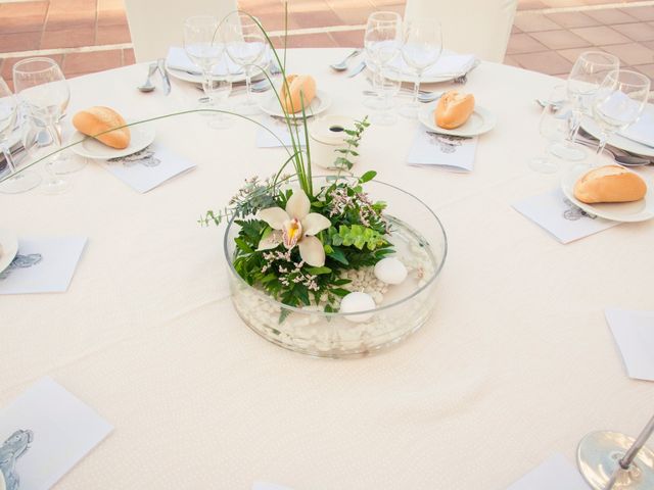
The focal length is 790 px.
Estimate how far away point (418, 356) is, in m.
0.984
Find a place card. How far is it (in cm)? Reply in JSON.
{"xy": [561, 216], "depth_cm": 117.6}
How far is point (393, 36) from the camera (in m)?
1.379
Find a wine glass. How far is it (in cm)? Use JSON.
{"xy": [45, 112], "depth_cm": 122.1}
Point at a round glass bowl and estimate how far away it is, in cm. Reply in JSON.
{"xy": [389, 298], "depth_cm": 102.3}
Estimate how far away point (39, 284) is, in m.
1.055
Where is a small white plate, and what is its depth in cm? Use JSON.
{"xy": [610, 207], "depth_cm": 117.5}
